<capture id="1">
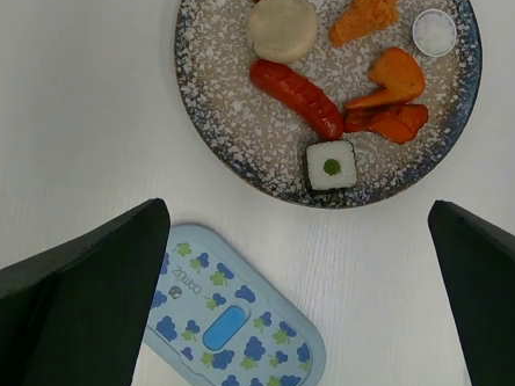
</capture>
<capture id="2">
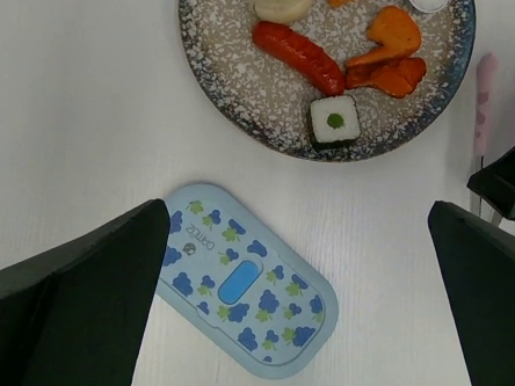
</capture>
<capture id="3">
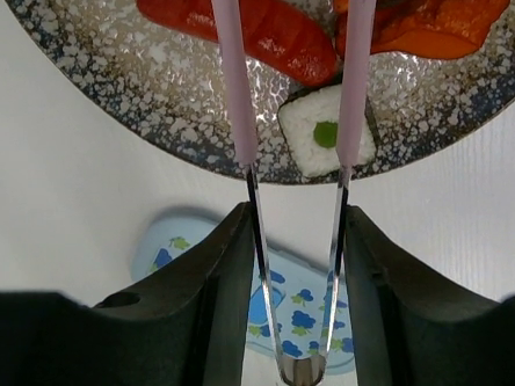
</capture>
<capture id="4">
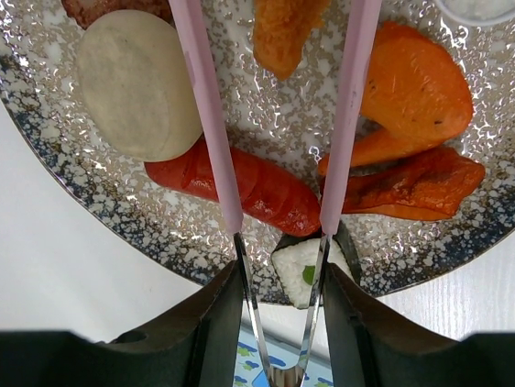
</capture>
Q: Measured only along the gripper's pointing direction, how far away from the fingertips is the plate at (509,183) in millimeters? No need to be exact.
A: Roughly 38 mm.
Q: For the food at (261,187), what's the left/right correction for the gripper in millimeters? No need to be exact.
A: 12 mm to the left.
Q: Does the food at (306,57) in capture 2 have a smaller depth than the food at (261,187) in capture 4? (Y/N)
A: N.
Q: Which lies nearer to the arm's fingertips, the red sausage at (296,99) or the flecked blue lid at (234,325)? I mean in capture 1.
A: The red sausage.
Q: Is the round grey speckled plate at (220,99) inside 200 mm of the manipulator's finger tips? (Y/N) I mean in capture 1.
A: N.
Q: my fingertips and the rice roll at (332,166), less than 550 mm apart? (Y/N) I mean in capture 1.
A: Y.
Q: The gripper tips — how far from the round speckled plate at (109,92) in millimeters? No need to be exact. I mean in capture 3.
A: Roughly 141 mm.
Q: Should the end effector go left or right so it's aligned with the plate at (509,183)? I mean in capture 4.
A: Right.
